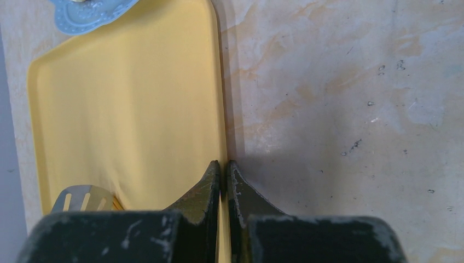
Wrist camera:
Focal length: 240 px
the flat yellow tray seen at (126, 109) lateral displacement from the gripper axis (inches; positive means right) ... -3
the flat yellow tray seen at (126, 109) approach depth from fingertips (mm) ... 69
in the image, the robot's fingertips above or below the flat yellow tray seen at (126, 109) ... below
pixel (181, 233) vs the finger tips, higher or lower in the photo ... lower
